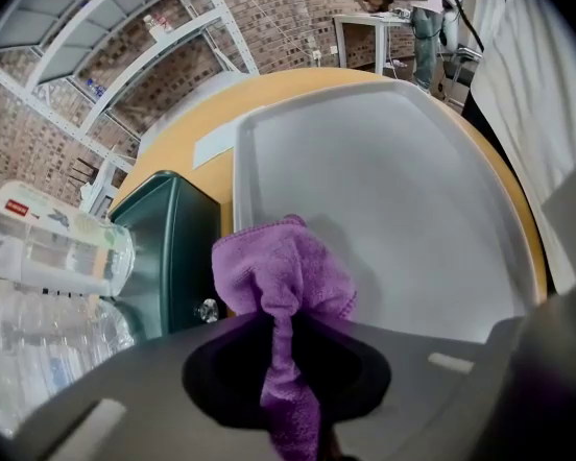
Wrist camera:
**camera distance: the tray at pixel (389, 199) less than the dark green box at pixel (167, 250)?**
nope

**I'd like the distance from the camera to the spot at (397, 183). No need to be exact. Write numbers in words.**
thirteen centimetres

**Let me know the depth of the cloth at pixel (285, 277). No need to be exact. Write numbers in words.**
ten centimetres

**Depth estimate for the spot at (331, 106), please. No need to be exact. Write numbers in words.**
eighteen centimetres

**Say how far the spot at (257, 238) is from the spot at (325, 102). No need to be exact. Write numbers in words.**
twenty-two centimetres

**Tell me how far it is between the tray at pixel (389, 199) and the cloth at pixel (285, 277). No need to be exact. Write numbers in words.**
eleven centimetres

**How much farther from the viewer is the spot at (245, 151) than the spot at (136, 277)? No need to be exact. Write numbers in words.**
eight centimetres

